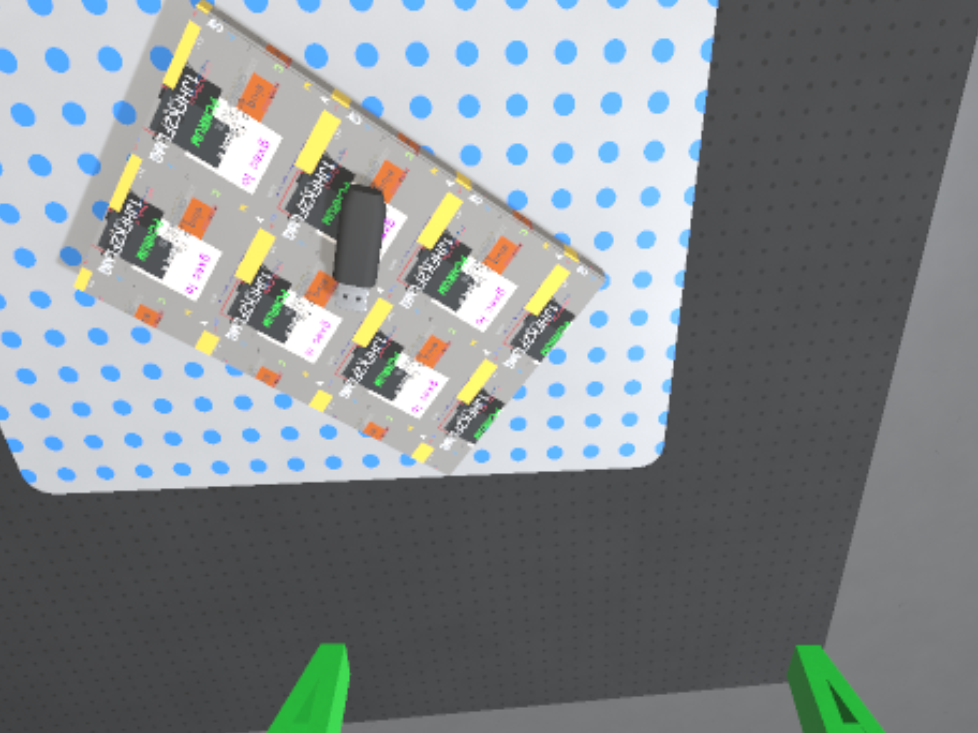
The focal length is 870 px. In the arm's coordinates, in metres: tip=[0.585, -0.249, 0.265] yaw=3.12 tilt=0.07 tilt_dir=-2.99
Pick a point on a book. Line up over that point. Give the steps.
Book: pixel (264, 243)
Going straight down, the gripper lands at: (493, 157)
Error right in the picture: about -0.091 m
Error up in the picture: about -0.029 m
Picture right, in the arm's axes = (cos(yaw), sin(yaw)) = (cos(3.12), sin(3.12)) = (-1.000, 0.022)
Picture up, in the arm's axes = (-sin(yaw), cos(yaw)) = (-0.022, -1.000)
Move = error right * picture right + error up * picture up = -0.091 * (-1.000, 0.022) + (-0.029) * (-0.022, -1.000) = (0.092, 0.027) m
Target = tip + move = (0.585, -0.249) + (0.092, 0.027) = (0.677, -0.222) m
Length of the move = sqrt(0.092^2 + 0.027^2) = 0.096 m
Lined up already (within 0.02 m)? 0.096 >= 0.02, so no
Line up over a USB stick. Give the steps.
USB stick: pixel (359, 245)
Going straight down, the gripper lands at: (493, 157)
Error right in the picture: about -0.053 m
Error up in the picture: about -0.026 m
Picture right, in the arm's axes = (cos(yaw), sin(yaw)) = (cos(3.12), sin(3.12)) = (-1.000, 0.022)
Picture up, in the arm's axes = (-sin(yaw), cos(yaw)) = (-0.022, -1.000)
Move = error right * picture right + error up * picture up = -0.053 * (-1.000, 0.022) + (-0.026) * (-0.022, -1.000) = (0.054, 0.025) m
Target = tip + move = (0.585, -0.249) + (0.054, 0.025) = (0.639, -0.224) m
Length of the move = sqrt(0.054^2 + 0.025^2) = 0.060 m
Lined up already (within 0.02 m)? 0.060 >= 0.02, so no
